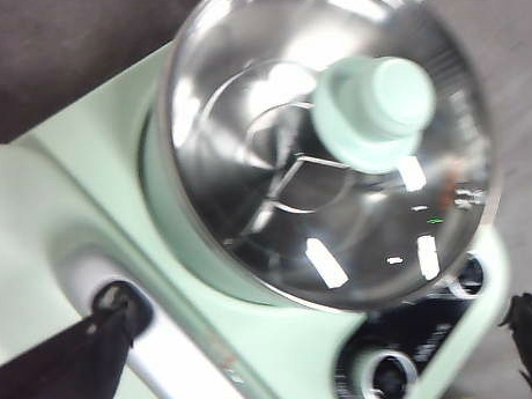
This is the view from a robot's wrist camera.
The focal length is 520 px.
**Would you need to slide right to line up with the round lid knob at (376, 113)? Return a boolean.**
True

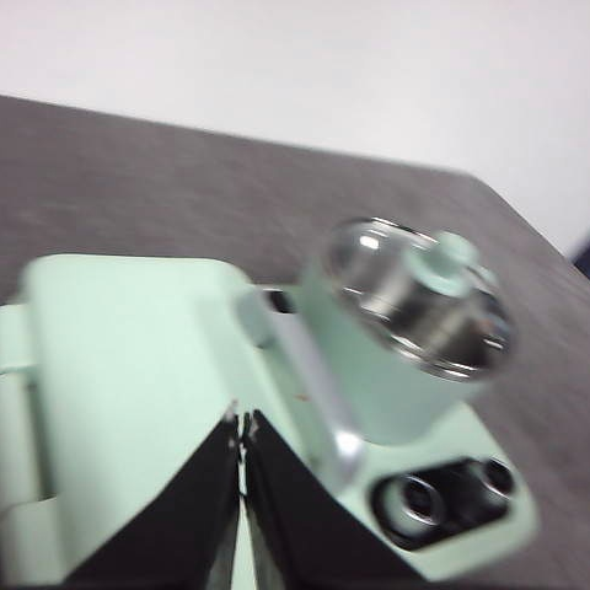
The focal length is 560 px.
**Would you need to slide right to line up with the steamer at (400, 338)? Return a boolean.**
True

